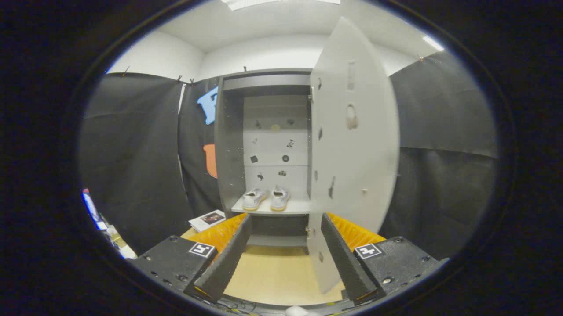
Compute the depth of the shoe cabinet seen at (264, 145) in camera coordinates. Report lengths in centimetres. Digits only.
76.0
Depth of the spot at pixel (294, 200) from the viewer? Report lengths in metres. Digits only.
0.661
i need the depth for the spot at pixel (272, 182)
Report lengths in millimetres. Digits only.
776
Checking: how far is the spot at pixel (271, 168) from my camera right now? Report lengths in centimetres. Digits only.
77.0
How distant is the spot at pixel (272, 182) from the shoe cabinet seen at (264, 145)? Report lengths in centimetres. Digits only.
24.0
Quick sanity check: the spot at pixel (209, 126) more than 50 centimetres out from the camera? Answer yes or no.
yes
